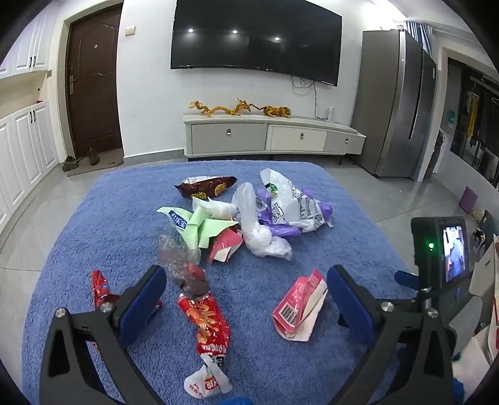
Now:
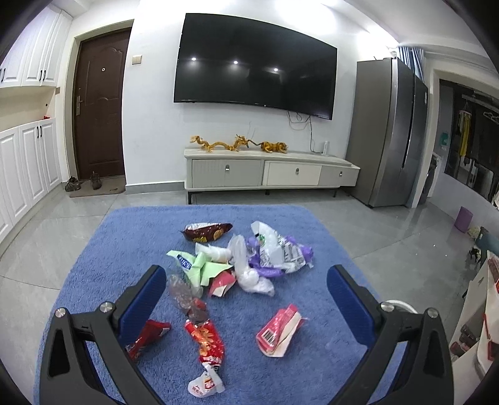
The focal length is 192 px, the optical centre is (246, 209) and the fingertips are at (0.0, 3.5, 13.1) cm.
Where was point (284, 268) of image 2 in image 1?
[301, 226]
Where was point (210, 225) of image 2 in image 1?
[210, 179]
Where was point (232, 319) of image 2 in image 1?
[239, 291]
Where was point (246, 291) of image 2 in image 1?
[256, 254]
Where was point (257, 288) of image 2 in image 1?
[270, 250]
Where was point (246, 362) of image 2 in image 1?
[259, 348]
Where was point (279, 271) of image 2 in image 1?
[296, 229]
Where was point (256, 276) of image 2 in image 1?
[269, 235]
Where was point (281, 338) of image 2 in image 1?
[303, 316]
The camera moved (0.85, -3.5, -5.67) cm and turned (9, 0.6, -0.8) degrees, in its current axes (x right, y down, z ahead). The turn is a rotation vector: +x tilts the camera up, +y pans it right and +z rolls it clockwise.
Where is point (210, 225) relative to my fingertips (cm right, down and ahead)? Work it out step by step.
In image 1: (210, 179)
Lens distortion: too large to triangulate
Depth by eye: about 38.2 cm
Right of the camera = (x - centre x) * depth / focal length = (210 - 246) * 38.2 / 192 = -7.2 cm
Down from the camera = (y - centre y) * depth / focal length = (225 - 209) * 38.2 / 192 = 3.2 cm
From the fingertips = (right, down, depth) - fingertips = (-7.2, 3.2, 38.2) - (0.0, 3.5, 13.1) = (-7.2, -0.3, 25.1) cm
Would the fingertips close on that exact spot? no
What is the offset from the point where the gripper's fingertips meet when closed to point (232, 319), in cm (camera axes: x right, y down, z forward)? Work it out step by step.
In image 1: (239, 291)
Lens distortion: too large to triangulate
Depth by eye: about 23.6 cm
Right of the camera: about -2.0 cm
Down from the camera: about 15.3 cm
From the fingertips = (right, down, depth) - fingertips = (-2.0, 15.3, 23.6) - (0.0, 3.5, 13.1) = (-2.0, 11.8, 10.5) cm
Would the fingertips close on that exact spot? no
